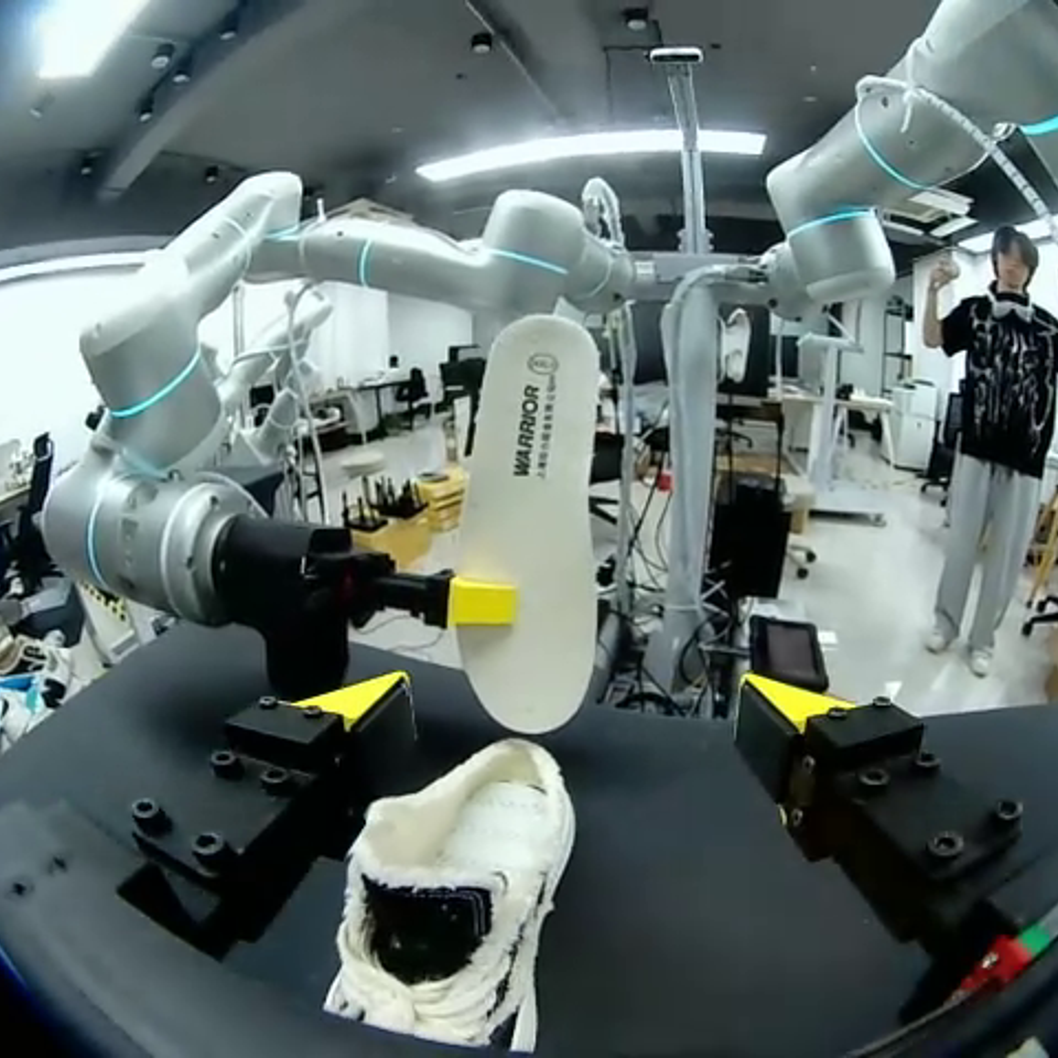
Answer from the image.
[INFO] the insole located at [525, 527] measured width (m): 0.07
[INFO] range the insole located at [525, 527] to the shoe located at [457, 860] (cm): 21
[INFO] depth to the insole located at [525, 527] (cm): 26
